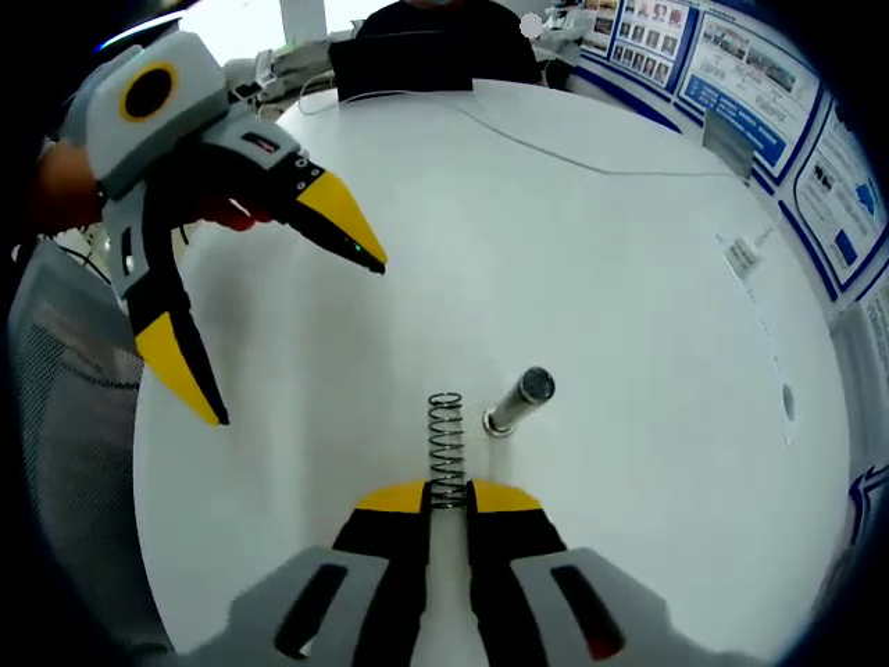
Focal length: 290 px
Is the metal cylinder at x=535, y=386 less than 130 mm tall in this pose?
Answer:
Yes.
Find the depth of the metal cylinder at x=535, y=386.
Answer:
84 mm.
